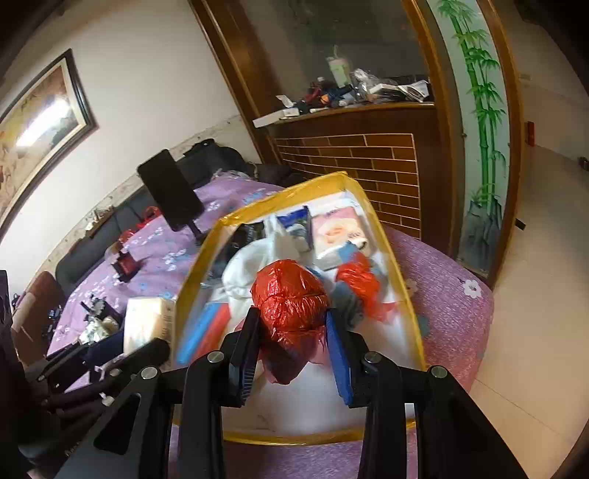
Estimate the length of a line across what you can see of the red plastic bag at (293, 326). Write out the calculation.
Actual span ≈ 6.1 cm
Endpoints: (284, 259), (300, 371)
Span in the image = √((300 − 284)² + (371 − 259)²) = 113 px
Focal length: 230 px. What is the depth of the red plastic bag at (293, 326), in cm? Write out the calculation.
Depth = focal length × actual span ÷ span in the image = 230 × 6.1 ÷ 113 = 12.4 cm
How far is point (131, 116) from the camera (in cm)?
120.7
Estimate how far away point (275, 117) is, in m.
1.178
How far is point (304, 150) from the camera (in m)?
1.123
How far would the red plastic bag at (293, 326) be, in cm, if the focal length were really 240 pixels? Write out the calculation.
Depth = focal length × actual span ÷ span in the image = 240 × 6.1 ÷ 113 = 13.0 cm
